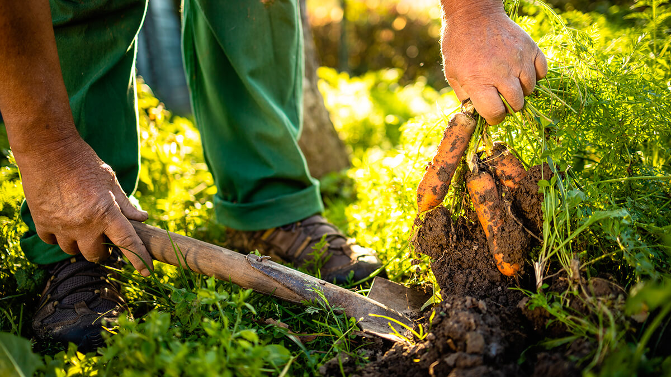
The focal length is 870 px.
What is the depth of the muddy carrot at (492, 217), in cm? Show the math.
Endpoints: (476, 172), (512, 275)
Real span ≈ 12.1 cm
Span in the image = sqrt((512 - 476)^2 + (275 - 172)^2) = 109 px
Depth = focal length * real span / span in the image = 870 * 12.1 / 109 = 96.6 cm
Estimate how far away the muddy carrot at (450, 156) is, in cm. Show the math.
Endpoints: (468, 115), (420, 212)
Real span ≈ 12.2 cm
Span in the image = sqrt((468 - 420)^2 + (212 - 115)^2) = 108 px
Depth = focal length * real span / span in the image = 870 * 12.2 / 108 = 98.3 cm
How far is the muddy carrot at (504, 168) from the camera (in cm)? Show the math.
Endpoints: (493, 143), (525, 176)
Real span ≈ 5.1 cm
Span in the image = sqrt((525 - 493)^2 + (176 - 143)^2) = 46 px
Depth = focal length * real span / span in the image = 870 * 5.1 / 46 = 96.5 cm
